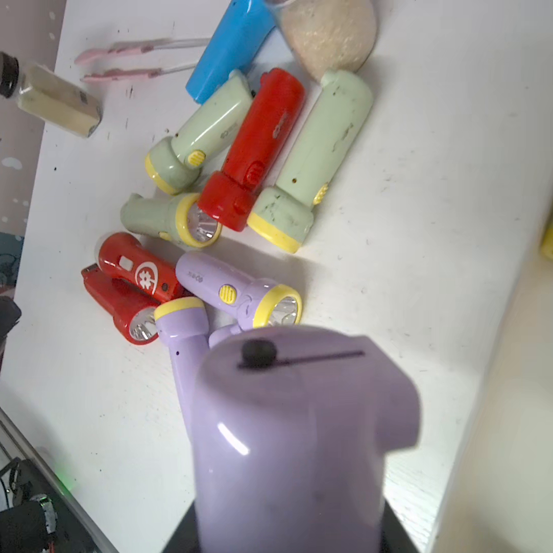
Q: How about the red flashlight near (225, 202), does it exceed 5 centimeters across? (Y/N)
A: N
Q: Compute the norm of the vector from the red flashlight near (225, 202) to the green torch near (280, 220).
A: about 6.0 centimeters
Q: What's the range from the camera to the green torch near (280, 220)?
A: about 24.7 centimeters
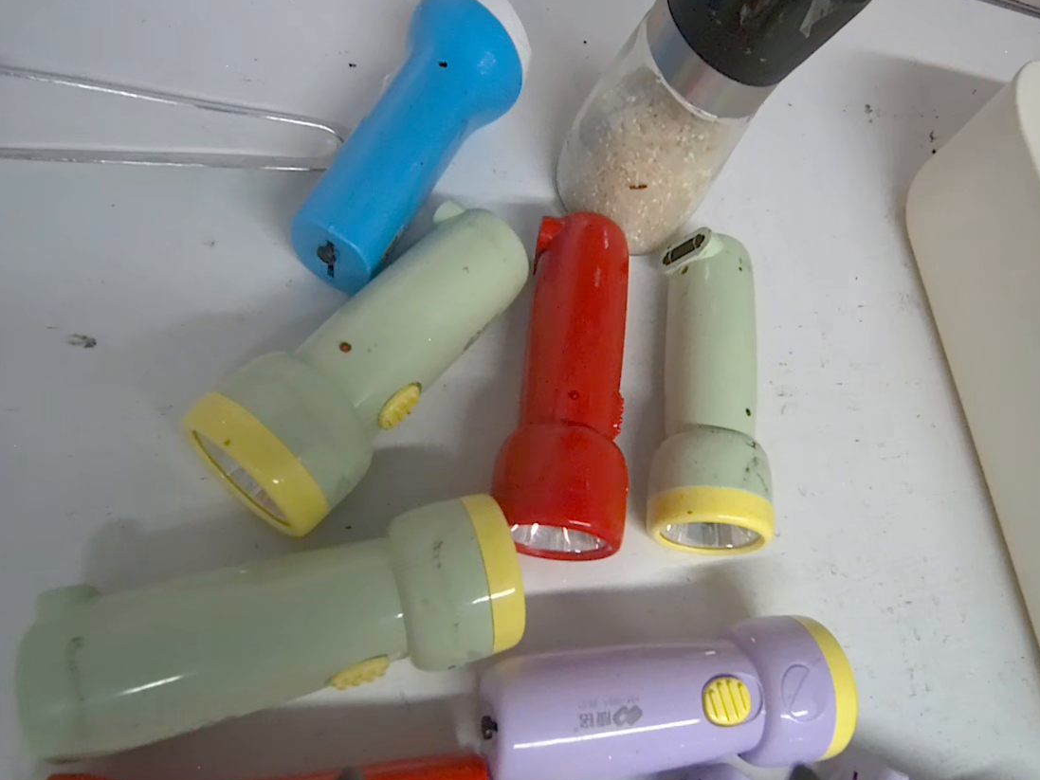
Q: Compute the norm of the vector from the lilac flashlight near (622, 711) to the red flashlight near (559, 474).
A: about 6.8 centimeters
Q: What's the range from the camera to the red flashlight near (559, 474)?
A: about 19.9 centimeters
